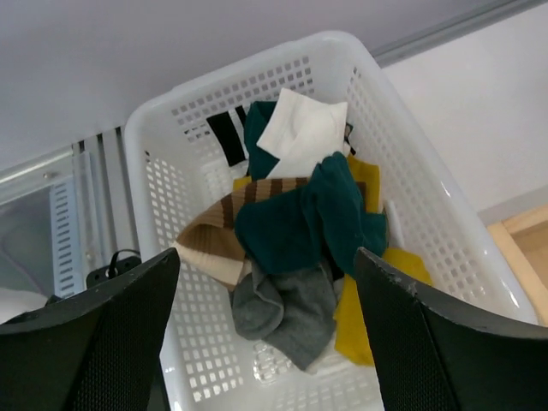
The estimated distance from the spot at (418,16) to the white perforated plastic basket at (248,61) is 30 centimeters.
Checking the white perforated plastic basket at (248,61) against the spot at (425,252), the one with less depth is the spot at (425,252).
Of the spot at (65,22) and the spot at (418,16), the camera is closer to the spot at (65,22).
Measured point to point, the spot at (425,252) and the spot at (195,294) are 22 centimeters apart.
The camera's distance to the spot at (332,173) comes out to 29 centimeters.
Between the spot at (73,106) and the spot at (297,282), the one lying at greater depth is the spot at (73,106).
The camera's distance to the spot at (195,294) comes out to 32 centimeters.
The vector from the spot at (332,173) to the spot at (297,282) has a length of 12 centimeters.
